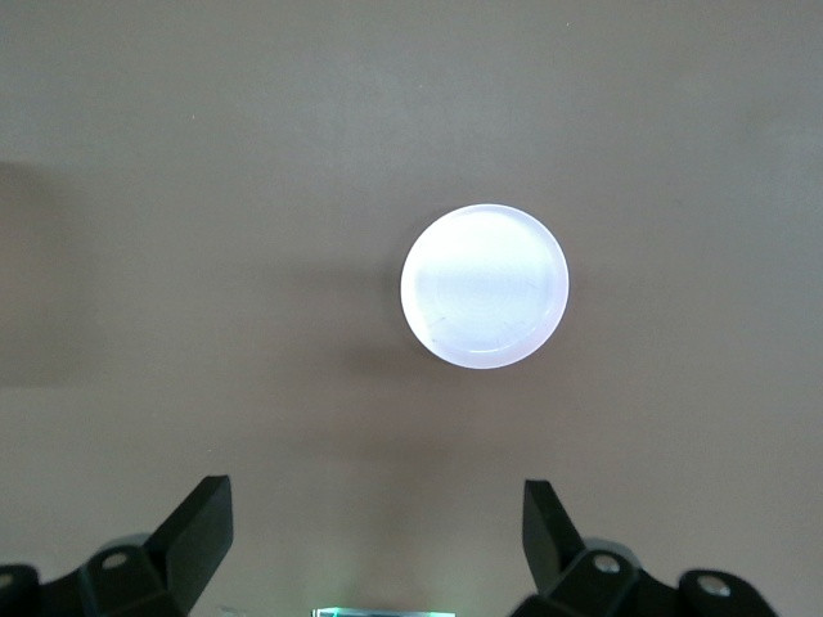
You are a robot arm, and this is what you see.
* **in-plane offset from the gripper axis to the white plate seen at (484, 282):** right by 9.3 cm, up by 4.5 cm
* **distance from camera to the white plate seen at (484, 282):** 56.2 cm
